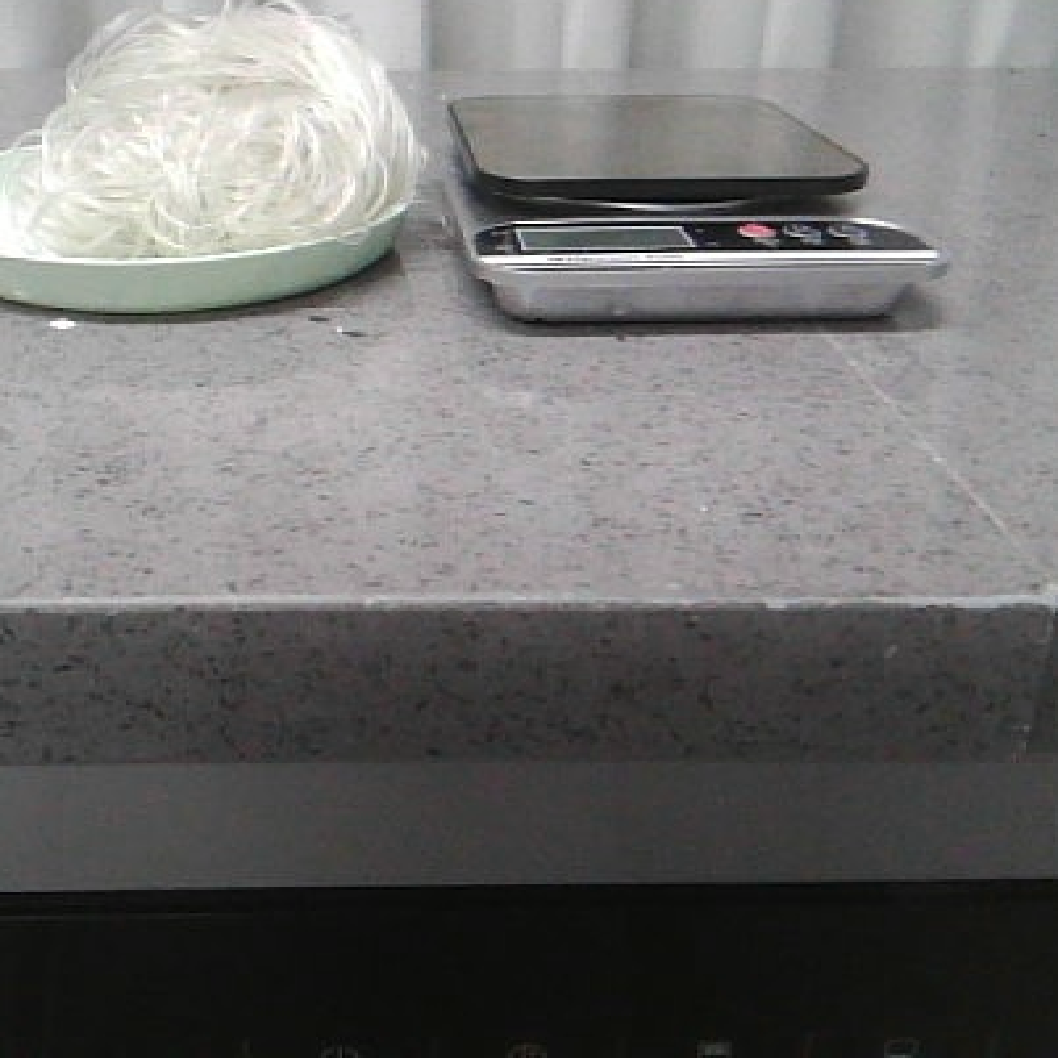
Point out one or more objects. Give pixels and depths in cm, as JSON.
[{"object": "white vermicelli noodle bundle", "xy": [246, 122], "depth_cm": 41.4}]
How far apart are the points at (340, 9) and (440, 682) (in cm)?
66.8
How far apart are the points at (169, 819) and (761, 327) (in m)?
0.226
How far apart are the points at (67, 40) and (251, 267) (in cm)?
54.6
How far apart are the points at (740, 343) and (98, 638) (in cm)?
22.5
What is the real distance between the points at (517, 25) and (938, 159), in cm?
30.8
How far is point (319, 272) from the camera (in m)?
0.421
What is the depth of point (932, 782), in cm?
30.0
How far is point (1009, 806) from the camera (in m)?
0.304
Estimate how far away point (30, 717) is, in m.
0.268
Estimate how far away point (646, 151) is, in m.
0.901
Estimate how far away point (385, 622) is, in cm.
26.1
